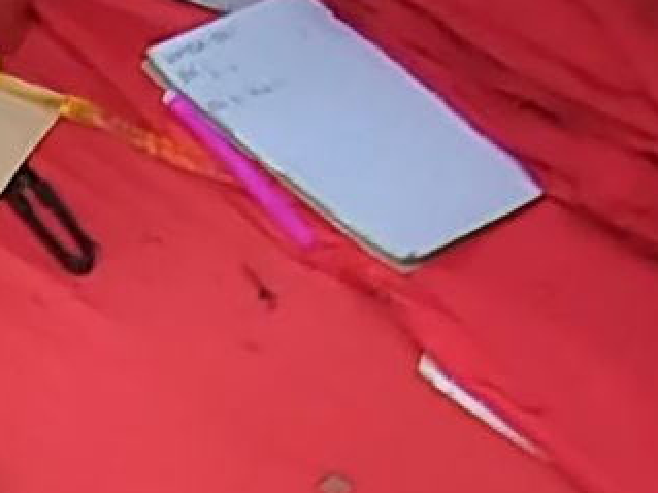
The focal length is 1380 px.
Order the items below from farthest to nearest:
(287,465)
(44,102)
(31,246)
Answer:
(44,102), (31,246), (287,465)

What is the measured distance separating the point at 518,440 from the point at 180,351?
160mm

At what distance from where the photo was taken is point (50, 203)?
2.293 feet

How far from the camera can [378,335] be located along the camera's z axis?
65.5 cm

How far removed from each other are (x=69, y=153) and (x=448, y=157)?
8.04 inches

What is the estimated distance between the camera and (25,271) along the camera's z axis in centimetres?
65.8

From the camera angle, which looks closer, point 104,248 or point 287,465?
point 287,465

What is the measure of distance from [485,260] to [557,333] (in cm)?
5.5

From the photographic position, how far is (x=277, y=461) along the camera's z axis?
1.977 feet

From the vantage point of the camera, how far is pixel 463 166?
75.2 centimetres

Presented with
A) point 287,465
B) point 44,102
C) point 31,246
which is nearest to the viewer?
point 287,465

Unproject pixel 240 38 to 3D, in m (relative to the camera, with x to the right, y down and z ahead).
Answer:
(-0.050, -0.118, 0.787)

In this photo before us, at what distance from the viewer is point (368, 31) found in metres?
0.817

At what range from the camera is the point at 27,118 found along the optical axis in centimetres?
74.0

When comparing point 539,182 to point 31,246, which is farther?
point 539,182

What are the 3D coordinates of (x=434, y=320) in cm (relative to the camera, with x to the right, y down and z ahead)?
(5.0, 3.5, 66.2)

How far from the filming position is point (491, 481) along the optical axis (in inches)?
24.05

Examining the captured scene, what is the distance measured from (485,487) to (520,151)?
0.737 feet

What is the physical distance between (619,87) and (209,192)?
22.3 centimetres

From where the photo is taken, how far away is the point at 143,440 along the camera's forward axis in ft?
1.967

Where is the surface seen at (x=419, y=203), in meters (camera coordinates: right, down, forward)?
(0.046, -0.022, 0.706)

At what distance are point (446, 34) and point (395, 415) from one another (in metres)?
0.248
